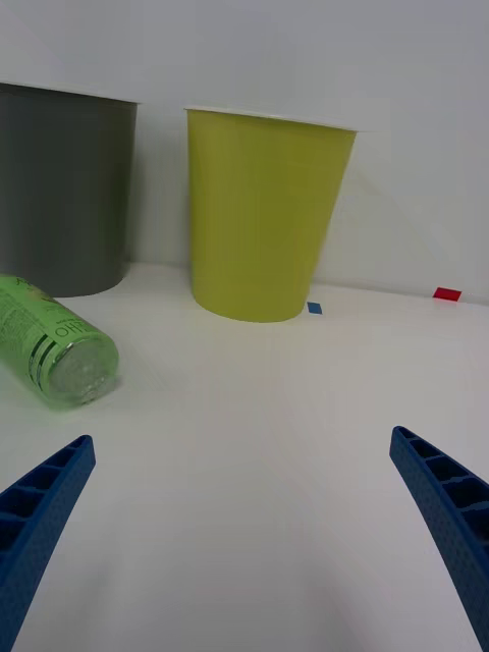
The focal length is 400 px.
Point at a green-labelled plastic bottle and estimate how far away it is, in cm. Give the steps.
Location: (61, 357)
Opposite edges: (24, 378), (70, 311)
Size in the image = sqrt((70 - 24)^2 + (378 - 311)^2) = 81 px
True size: about 6.3 cm
Distance = focal length * true size / size in the image = 400 * 6.3 / 81 = 31.1 cm
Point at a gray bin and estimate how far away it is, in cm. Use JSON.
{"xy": [65, 179], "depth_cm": 43.3}
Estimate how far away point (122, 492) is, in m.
0.255
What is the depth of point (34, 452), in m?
0.275
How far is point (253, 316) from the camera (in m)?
0.500
